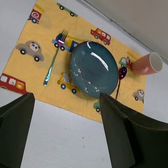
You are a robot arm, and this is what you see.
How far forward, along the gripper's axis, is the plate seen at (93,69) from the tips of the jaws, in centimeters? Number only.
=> 30.3
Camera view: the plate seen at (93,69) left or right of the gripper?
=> right
